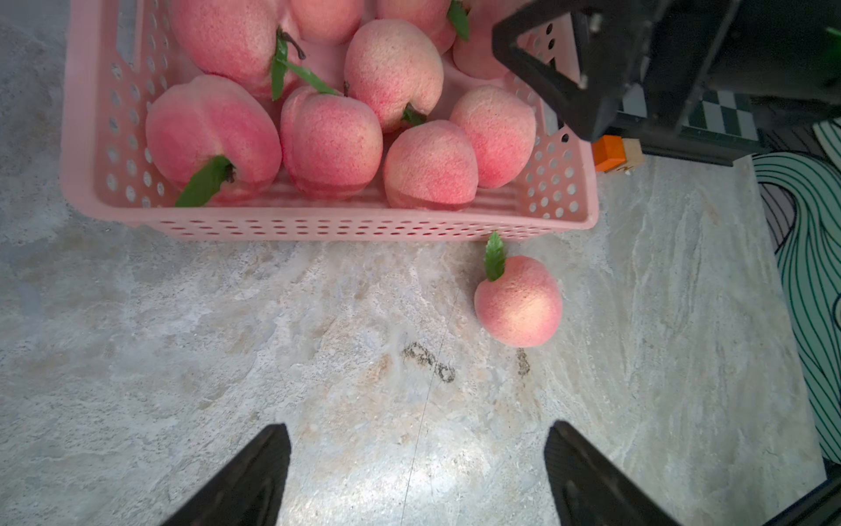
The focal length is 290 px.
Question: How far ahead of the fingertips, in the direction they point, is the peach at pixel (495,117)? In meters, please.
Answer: The peach at pixel (495,117) is 0.202 m ahead.

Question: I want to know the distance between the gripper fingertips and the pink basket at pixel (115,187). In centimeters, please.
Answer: The fingertips are 19.3 cm from the pink basket at pixel (115,187).

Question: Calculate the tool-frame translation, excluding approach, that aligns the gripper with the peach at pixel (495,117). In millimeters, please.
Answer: Aligning the claw with the peach at pixel (495,117) in the gripper's own frame takes 65 mm right and 81 mm up.

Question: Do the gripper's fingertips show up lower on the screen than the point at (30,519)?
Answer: No.

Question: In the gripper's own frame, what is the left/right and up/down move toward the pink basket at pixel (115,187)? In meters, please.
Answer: The sideways and vertical offset from the gripper's axis to the pink basket at pixel (115,187) is 0.159 m left and 0.053 m up.

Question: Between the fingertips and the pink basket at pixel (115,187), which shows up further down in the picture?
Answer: The fingertips are further down in the picture.

